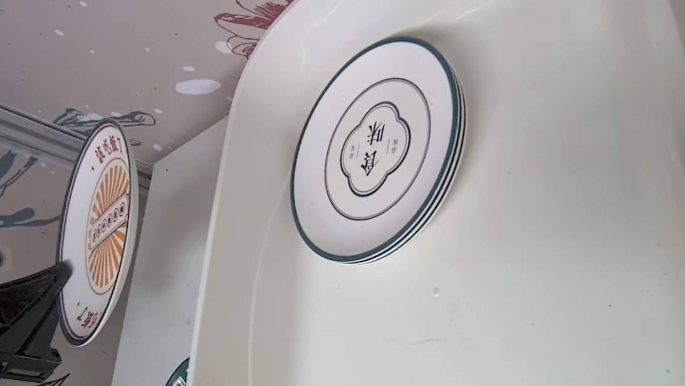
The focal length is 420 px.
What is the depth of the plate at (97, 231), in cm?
33.7
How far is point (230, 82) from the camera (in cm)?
55.4
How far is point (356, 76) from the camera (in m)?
0.38
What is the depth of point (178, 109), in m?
0.61
